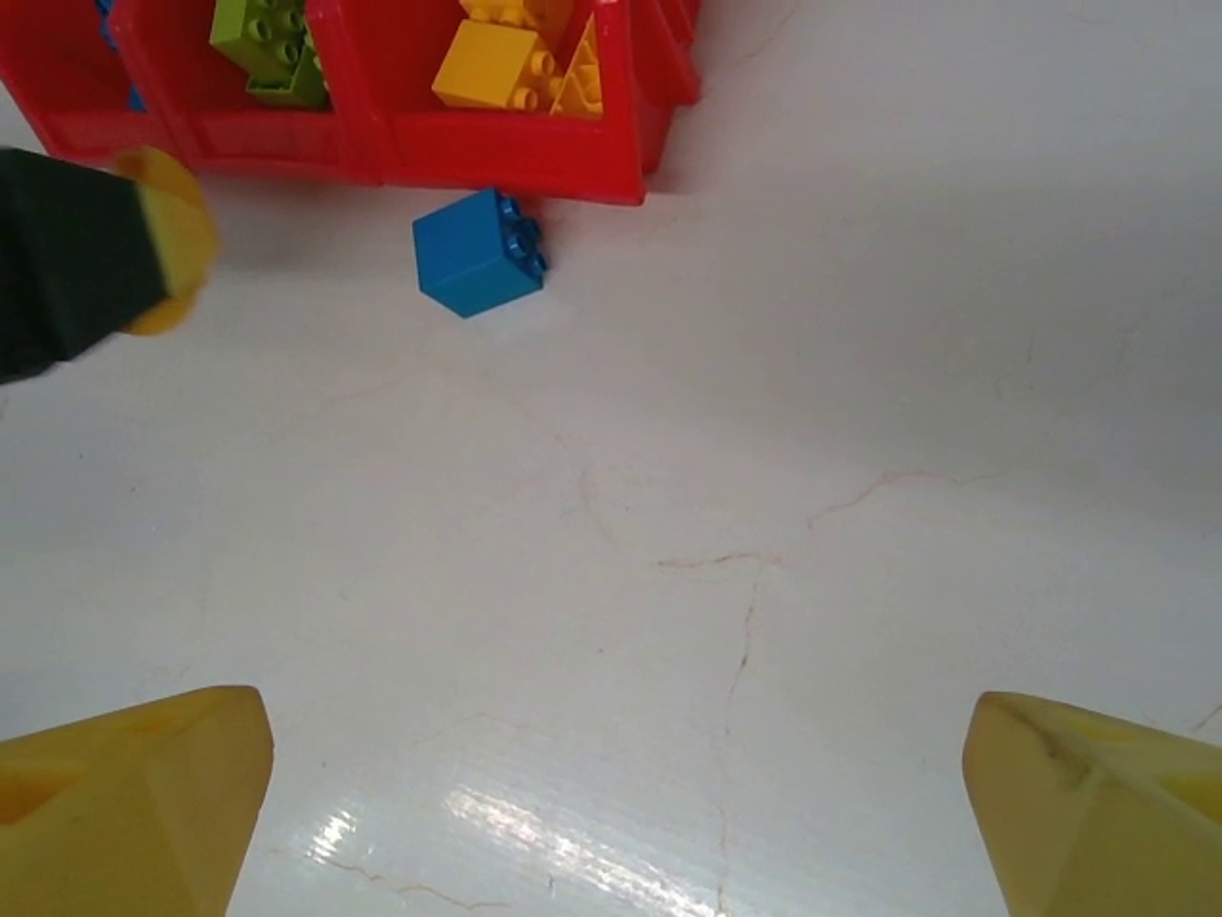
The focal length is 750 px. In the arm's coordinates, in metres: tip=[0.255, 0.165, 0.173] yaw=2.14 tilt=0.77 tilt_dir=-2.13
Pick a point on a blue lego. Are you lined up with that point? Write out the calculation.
Blue lego: pixel (482, 262)
Spot straight below the gripper: (806, 664)
Offset right in the image: about -0.107 m
Offset up in the image: about 0.144 m
Image right, in the arm's axes = (cos(yaw), sin(yaw)) = (cos(2.14), sin(2.14)) = (-0.539, 0.842)
Image up, in the arm's axes = (-sin(yaw), cos(yaw)) = (-0.842, -0.539)
Move = offset right * image right + offset up * image up = -0.107 * (-0.539, 0.842) + 0.144 * (-0.842, -0.539) = (-0.064, -0.168) m
New position = tip + move = (0.255, 0.165) + (-0.064, -0.168) = (0.191, -0.003) m
Distance to move = sqrt((-0.064)^2 + (-0.168)^2) = 0.180 m
Lined up (within 0.02 m)? 0.180 >= 0.02, so no
